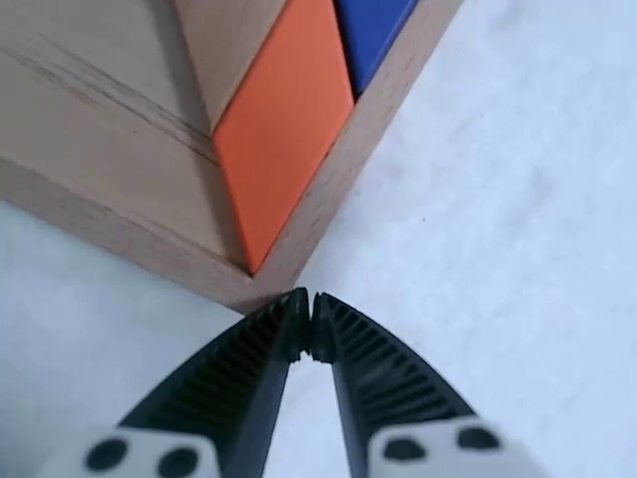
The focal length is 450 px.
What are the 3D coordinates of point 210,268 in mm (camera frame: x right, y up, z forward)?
(-25, -9, 112)

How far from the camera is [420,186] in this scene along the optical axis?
123mm

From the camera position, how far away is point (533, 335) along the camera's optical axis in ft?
0.454

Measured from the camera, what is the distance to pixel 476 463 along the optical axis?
68 mm

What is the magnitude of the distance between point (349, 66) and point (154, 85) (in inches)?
1.81

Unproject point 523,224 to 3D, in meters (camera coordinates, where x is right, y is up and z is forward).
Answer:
(0.060, 0.002, 0.130)

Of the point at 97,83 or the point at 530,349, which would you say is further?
the point at 530,349

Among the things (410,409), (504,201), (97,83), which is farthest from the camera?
(504,201)

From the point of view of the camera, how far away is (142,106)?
10.7 cm

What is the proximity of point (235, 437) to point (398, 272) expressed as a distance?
68mm

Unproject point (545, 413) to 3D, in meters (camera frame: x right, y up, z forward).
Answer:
(0.074, -0.058, 0.145)

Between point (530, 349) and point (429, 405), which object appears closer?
point (429, 405)

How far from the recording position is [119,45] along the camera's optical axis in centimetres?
10.4

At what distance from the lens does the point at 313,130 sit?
10.7 cm

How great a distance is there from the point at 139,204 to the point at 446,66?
0.085 meters

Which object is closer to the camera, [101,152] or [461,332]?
[101,152]

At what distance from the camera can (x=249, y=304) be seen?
114 mm

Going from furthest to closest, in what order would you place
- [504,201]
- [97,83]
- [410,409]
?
[504,201] → [97,83] → [410,409]

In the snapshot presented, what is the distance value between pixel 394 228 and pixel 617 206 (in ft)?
0.223

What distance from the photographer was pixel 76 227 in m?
0.109

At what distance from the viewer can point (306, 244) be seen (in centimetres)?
11.2

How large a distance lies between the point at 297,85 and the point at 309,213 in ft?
0.099
